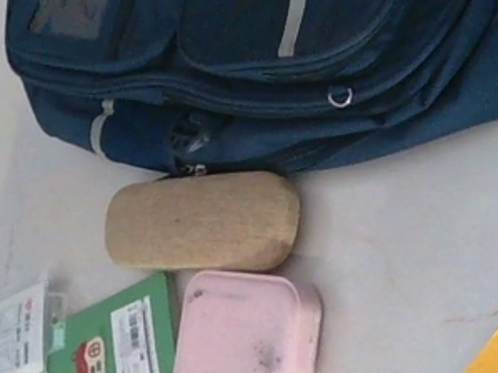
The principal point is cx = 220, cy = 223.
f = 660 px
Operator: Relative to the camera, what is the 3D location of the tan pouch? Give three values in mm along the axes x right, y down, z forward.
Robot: (7, -1, 395)
